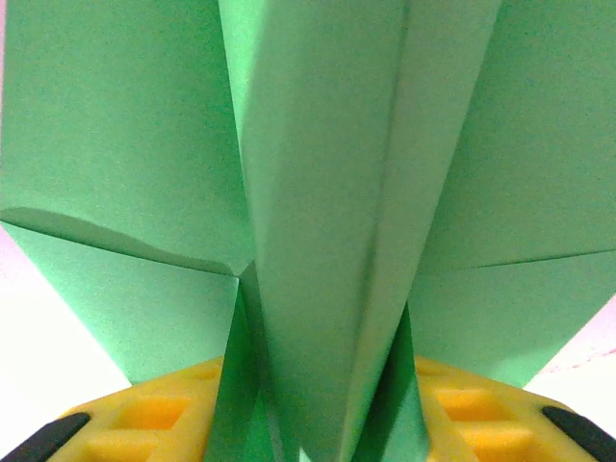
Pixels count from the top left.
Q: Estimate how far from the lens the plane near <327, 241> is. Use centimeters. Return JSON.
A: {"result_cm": 7}
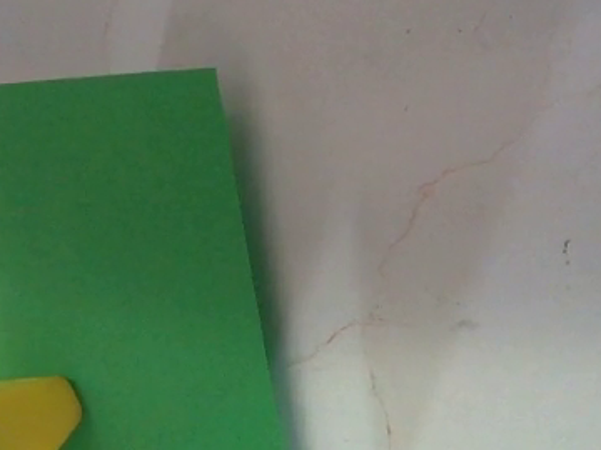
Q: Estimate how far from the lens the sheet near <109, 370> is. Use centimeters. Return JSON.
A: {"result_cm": 20}
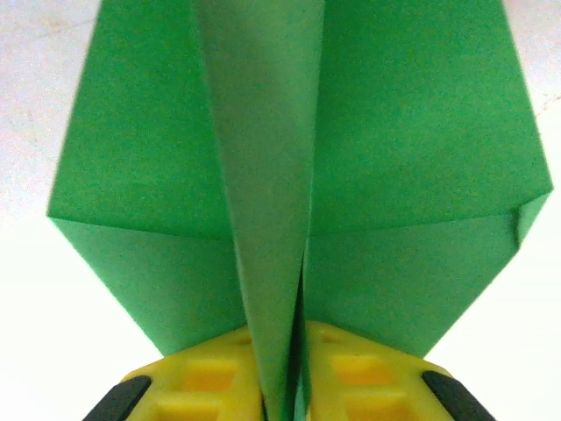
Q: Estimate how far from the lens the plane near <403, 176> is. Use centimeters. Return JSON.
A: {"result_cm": 9}
